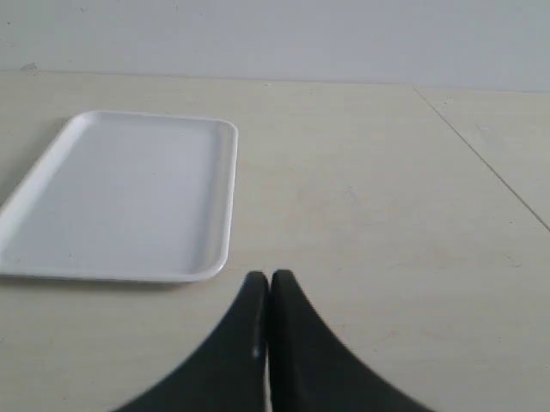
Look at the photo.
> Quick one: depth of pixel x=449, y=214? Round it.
18 inches.
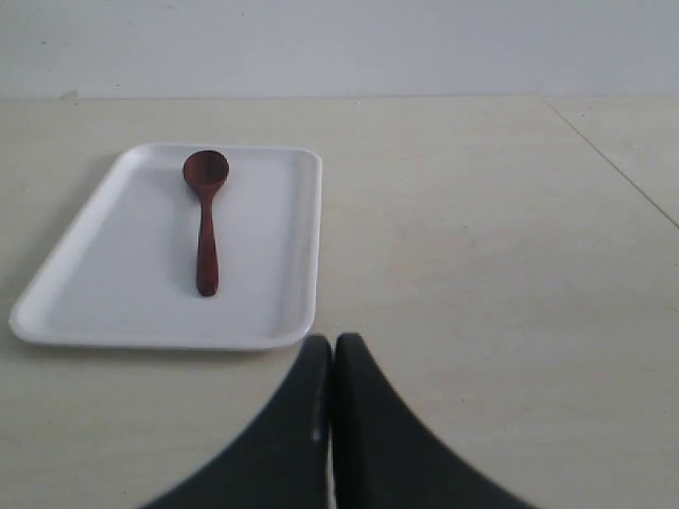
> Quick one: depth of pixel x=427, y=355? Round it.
13 inches.
